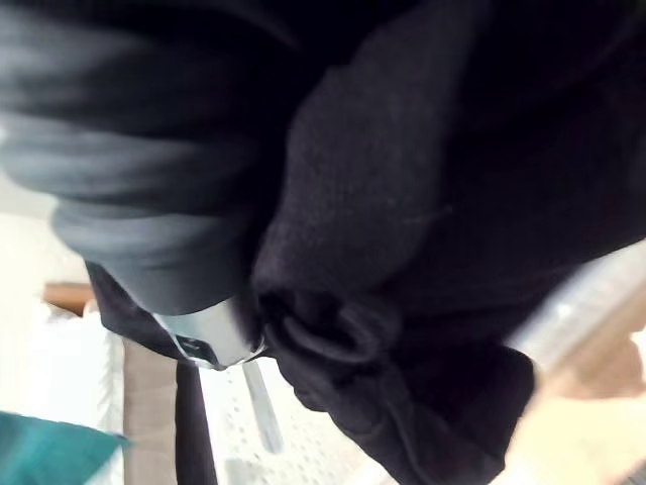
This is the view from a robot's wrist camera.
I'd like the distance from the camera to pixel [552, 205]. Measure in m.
about 0.086 m
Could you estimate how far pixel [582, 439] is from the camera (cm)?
about 19.3 cm
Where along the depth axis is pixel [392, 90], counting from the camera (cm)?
about 5.4 cm
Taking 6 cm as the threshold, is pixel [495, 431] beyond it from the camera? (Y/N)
Y
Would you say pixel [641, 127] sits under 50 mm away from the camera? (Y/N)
N
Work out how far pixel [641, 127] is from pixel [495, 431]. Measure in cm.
about 10.6 cm
